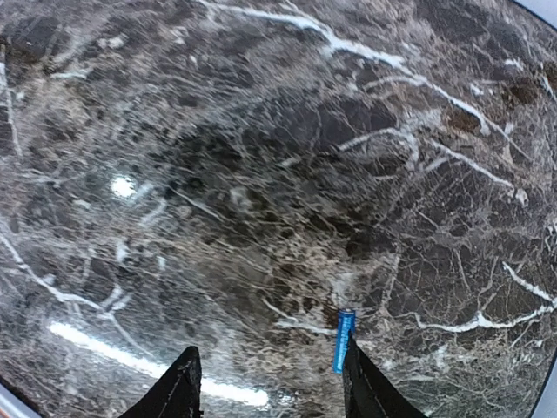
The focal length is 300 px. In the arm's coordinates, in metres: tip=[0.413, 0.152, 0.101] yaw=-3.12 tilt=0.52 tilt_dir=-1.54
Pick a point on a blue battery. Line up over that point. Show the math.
Blue battery: at (346, 315)
Going straight down, the gripper lands at: (273, 303)
Gap right in the picture ≈ 0.046 m
Gap up in the picture ≈ -0.008 m
Picture right, in the arm's axes = (cos(yaw), sin(yaw)) = (cos(-3.12), sin(-3.12)) = (-1.000, -0.022)
Picture up, in the arm's axes = (-sin(yaw), cos(yaw)) = (0.022, -1.000)
Move = gap right · picture right + gap up · picture up = 0.046 · (-1.000, -0.022) + (-0.008) · (0.022, -1.000) = (-0.046, 0.007) m
Goal = tip + move = (0.413, 0.152) + (-0.046, 0.007) = (0.367, 0.159) m
Distance to move = √((-0.046)² + 0.007²) = 0.047 m
Already lined up (within 0.02 m)? 0.047 ≥ 0.02, so no
